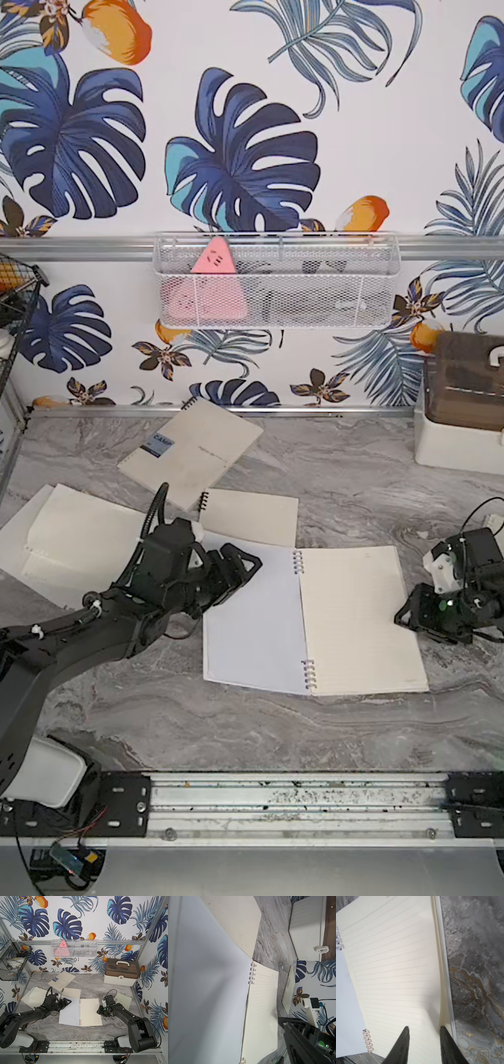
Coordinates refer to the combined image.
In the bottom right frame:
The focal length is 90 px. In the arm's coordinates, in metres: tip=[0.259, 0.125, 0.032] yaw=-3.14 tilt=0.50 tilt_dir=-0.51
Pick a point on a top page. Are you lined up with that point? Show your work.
Top page: pixel (389, 968)
Going straight down, the gripper lands at: (435, 1016)
Error right in the picture ~ -0.068 m
Error up in the picture ~ 0.054 m
Picture right, in the arm's axes = (cos(yaw), sin(yaw)) = (cos(-3.14), sin(-3.14)) = (-1.000, -0.002)
Picture up, in the arm's axes = (-sin(yaw), cos(yaw)) = (0.002, -1.000)
Move = error right * picture right + error up * picture up = -0.068 * (-1.000, -0.002) + 0.054 * (0.002, -1.000) = (0.068, -0.054) m
Target = tip + move = (0.259, 0.125) + (0.068, -0.054) = (0.327, 0.071) m
Length of the move = sqrt(0.068**2 + (-0.054)**2) = 0.087 m
Lined up (within 0.02 m)? 0.087 >= 0.02, so no
